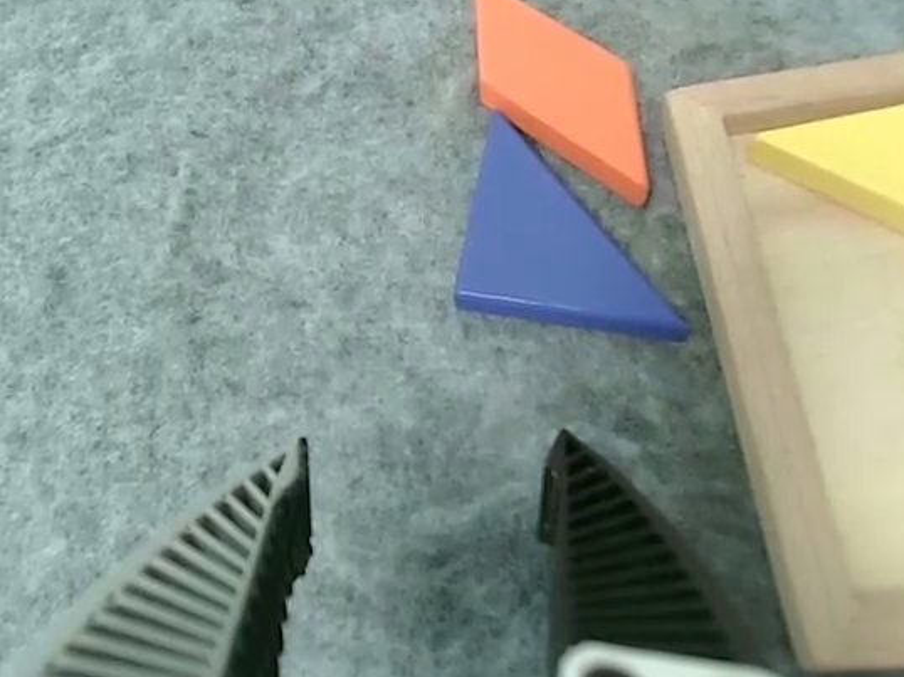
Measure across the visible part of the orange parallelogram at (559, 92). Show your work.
Real size ~ 2.7 cm
Edge pixels: (531, 134), (593, 43)
Size in the image = sqrt((593 - 531)**2 + (134 - 43)**2) = 110 px
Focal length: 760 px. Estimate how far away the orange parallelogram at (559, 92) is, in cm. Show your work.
Distance from the camera = focal length * real size / size in the image = 760 * 2.7 / 110 = 18.7 cm
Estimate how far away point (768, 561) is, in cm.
14.5
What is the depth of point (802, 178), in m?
0.16
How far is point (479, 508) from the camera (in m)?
0.16
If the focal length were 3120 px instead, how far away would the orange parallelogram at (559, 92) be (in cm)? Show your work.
Distance from the camera = focal length * real size / size in the image = 3120 * 2.7 / 110 = 76.6 cm
